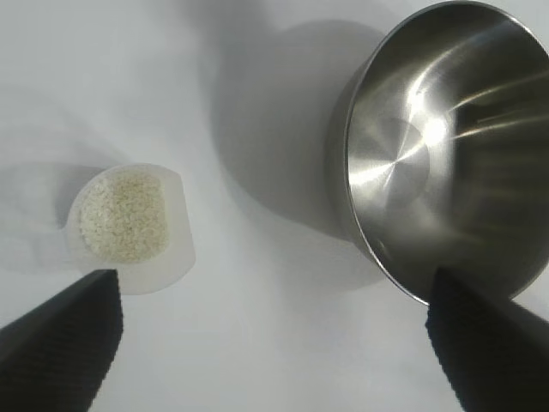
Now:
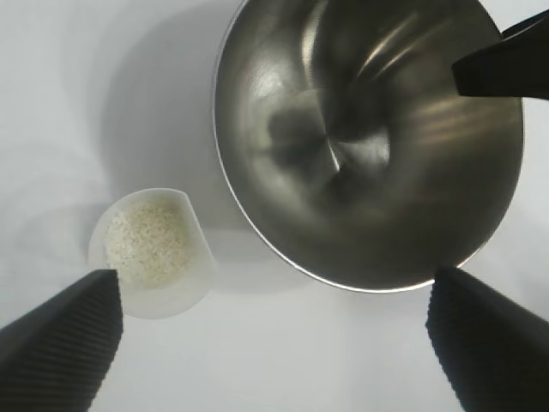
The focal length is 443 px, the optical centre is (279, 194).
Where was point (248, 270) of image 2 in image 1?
[217, 264]
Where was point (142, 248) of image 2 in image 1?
[118, 220]
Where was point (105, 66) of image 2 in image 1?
[120, 29]
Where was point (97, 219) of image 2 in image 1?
[77, 181]
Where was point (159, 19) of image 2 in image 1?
out of view
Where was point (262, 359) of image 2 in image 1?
[211, 354]
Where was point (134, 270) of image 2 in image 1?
[105, 241]
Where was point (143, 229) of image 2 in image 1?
[124, 201]
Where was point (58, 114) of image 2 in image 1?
[61, 66]
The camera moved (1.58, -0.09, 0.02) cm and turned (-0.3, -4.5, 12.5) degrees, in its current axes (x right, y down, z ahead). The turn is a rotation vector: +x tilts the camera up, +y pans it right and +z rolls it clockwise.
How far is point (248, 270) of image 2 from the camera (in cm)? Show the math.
In image 1: (217, 264)
Lens distortion: small
Corrected for the turn = (217, 264) rotated by (0.3, 4.5, -12.5) degrees = (268, 269)
Shift in x = 268 - 248 = 20 px
Pixels from centre = 268 - 279 = -11 px
Depth = (focal length * move right - pixels from centre * move ahead) / shift = (443 * 1.58 - (-11) * 0.02) / 20 = (699.94 - (-0.22)) / 20 = 700.16 / 20 = 35.0 cm
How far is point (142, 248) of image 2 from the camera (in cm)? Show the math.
In image 1: (118, 220)
Lens distortion: small
Corrected for the turn = (118, 220) rotated by (0.3, 4.5, -12.5) degrees = (165, 247)
Shift in x = 165 - 142 = 23 px
Pixels from centre = 165 - 279 = -114 px
Depth = (focal length * move right - pixels from centre * move ahead) / shift = (443 * 1.58 - (-114) * 0.02) / 23 = (699.94 - (-2.28)) / 23 = 702.22 / 23 = 30.5 cm
